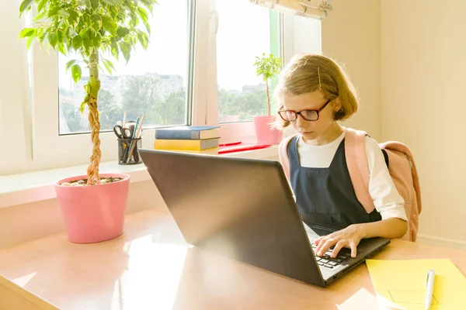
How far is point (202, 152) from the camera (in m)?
1.609
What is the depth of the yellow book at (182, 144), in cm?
162.1
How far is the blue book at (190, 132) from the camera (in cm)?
162.9
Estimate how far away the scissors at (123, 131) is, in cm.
151.1
